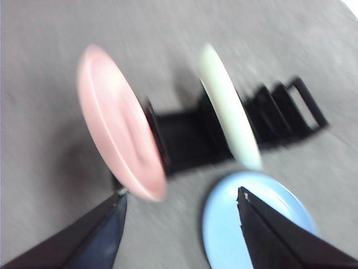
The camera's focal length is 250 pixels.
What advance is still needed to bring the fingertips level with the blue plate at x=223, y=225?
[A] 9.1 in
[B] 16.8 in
[A] 9.1 in
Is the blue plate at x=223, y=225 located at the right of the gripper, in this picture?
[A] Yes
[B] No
[A] Yes
